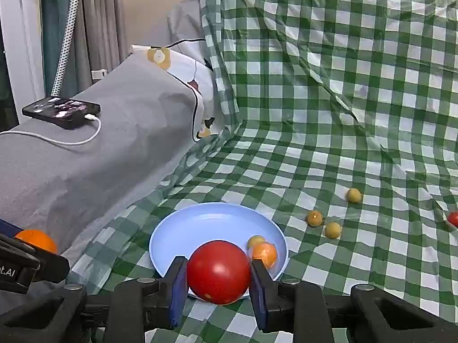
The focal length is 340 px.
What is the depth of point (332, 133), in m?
0.74
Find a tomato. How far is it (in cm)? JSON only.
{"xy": [219, 271], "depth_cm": 12.9}
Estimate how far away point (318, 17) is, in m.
0.69
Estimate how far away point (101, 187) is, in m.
0.53
